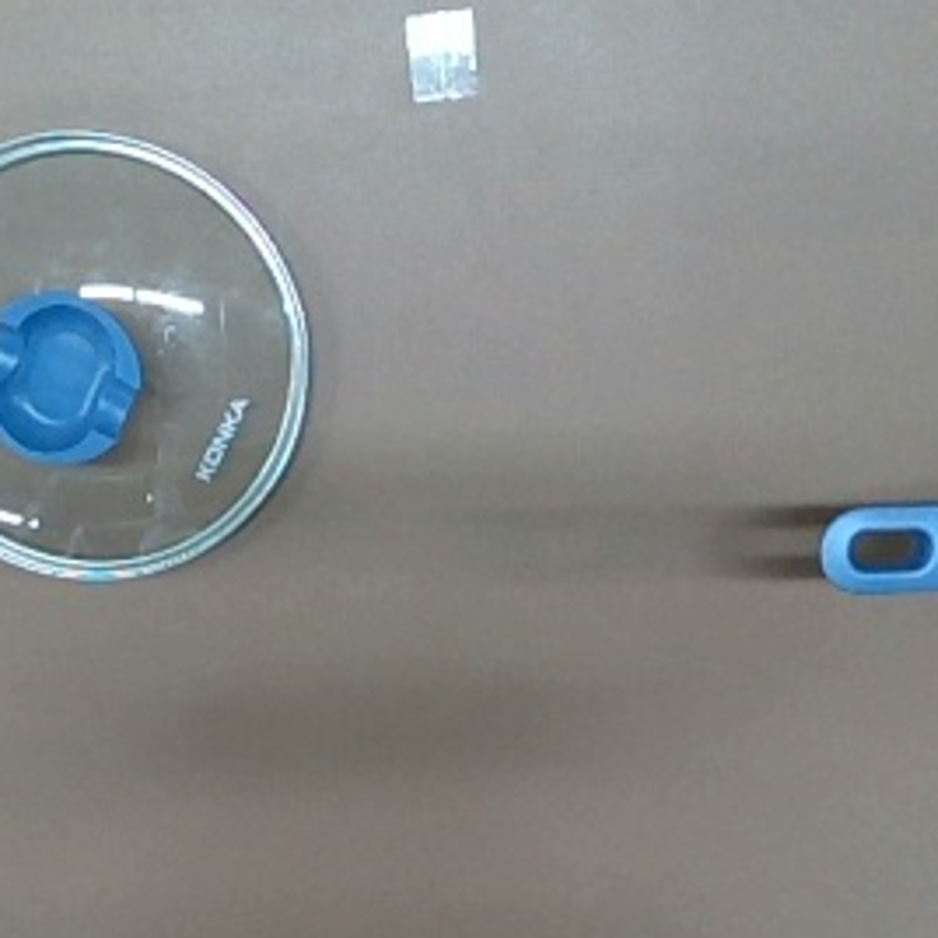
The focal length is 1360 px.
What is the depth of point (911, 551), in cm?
46.0
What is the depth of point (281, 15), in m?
0.495
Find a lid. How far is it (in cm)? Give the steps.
Location: (82, 330)
Edge pixels: (85, 134), (85, 579)
Apparent size = 579 - 134 = 445 px
Real size ≈ 17.1 cm
Distance from the camera = focal length * real size / apparent size = 1360 * 17.1 / 445 = 52.3 cm
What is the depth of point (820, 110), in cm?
50.2
